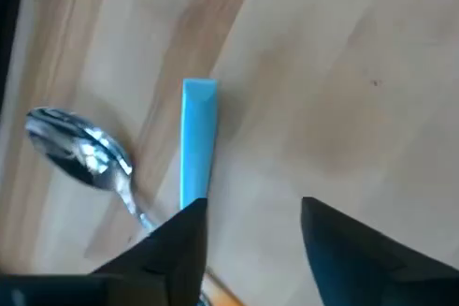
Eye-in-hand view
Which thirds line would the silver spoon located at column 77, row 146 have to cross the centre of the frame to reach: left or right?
right
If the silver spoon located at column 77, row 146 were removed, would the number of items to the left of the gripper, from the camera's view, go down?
yes
